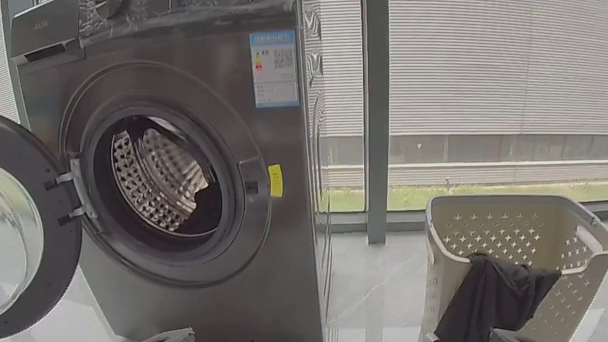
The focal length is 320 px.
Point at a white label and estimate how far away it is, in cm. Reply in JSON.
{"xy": [273, 50], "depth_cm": 44.4}
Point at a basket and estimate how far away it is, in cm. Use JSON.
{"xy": [527, 230], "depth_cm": 73.1}
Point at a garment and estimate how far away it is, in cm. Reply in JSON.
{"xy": [498, 292], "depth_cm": 47.9}
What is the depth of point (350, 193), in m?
1.263
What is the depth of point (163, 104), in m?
0.490
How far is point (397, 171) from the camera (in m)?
1.218
